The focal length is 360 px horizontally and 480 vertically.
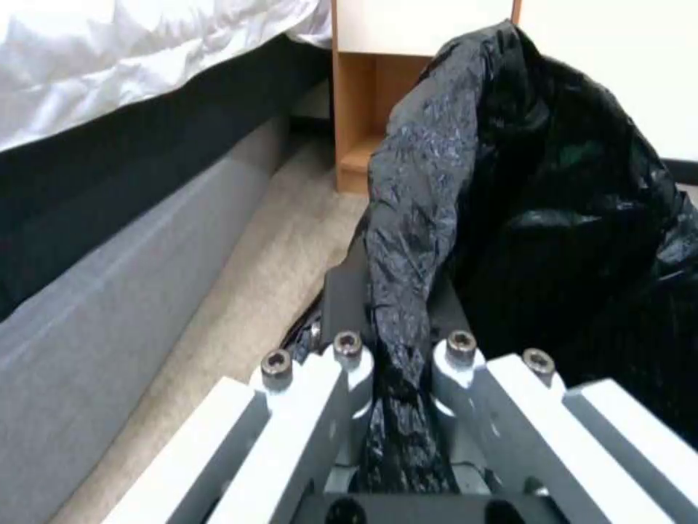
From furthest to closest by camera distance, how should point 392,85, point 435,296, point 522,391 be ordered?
point 392,85 > point 435,296 > point 522,391

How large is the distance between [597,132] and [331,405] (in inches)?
6.08

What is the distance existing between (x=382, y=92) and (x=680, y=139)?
79.8 centimetres

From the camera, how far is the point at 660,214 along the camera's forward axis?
0.548ft

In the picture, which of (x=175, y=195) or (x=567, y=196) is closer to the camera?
(x=567, y=196)

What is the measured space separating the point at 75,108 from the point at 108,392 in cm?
26.9

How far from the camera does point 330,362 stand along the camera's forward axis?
0.288ft

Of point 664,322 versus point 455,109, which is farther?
point 664,322

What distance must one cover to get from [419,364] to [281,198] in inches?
35.01

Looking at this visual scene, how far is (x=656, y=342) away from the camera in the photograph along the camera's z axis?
18.5cm

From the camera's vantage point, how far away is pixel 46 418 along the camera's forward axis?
386 mm

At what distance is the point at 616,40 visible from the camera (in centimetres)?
87.1

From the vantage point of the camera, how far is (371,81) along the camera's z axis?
1064 mm

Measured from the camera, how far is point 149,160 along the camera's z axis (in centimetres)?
50.1

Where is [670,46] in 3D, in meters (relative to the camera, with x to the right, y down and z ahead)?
(0.768, -0.381, 0.839)

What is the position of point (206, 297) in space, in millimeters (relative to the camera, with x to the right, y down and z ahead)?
(-272, 55, 677)

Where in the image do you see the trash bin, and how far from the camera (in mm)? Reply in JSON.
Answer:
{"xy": [552, 219], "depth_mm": 180}

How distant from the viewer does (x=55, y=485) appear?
15.97 inches
